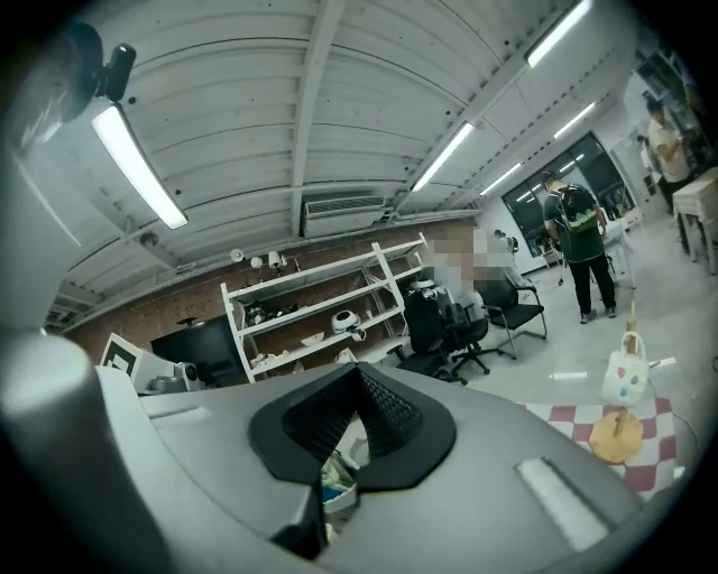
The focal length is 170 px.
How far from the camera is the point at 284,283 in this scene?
186.7 cm

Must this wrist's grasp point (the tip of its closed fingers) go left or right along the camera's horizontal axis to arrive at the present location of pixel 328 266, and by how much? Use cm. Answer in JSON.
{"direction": "left", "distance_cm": 37.2}

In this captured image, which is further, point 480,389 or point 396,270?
point 396,270

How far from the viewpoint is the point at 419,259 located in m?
2.623

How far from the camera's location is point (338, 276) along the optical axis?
268.0 cm

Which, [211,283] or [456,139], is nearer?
[456,139]

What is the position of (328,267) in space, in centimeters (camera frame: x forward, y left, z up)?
(202.8, 37.9, 16.4)

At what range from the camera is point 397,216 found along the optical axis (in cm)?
302.5

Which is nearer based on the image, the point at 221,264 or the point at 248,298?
the point at 248,298

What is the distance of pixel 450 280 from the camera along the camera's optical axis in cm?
271.8

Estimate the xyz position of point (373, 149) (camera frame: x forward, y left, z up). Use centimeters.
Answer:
(175.0, -16.7, 159.8)

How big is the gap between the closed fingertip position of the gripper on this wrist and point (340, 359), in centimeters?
200.4

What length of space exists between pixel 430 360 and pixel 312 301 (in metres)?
1.739

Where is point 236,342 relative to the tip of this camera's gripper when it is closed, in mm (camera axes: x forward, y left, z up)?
(1306, 1221, -563)

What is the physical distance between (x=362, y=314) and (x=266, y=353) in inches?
59.07

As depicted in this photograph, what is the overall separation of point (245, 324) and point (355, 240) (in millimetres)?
2198

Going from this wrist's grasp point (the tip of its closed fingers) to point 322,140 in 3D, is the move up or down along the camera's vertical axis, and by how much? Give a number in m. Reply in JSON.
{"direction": "up", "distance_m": 1.486}

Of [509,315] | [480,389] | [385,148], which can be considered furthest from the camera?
[385,148]

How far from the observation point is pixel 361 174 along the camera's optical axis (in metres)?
2.110

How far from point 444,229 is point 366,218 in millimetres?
2557

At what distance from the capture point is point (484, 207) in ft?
14.435

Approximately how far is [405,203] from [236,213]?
10.177 feet

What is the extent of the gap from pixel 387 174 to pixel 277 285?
2.192 m

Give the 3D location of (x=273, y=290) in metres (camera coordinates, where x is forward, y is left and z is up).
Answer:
(2.014, 1.097, -0.129)

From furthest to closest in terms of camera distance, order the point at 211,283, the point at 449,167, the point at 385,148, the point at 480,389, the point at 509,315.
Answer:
the point at 449,167 > the point at 211,283 > the point at 385,148 > the point at 509,315 > the point at 480,389

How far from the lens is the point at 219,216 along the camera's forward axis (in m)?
1.724

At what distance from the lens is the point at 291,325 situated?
2229 millimetres
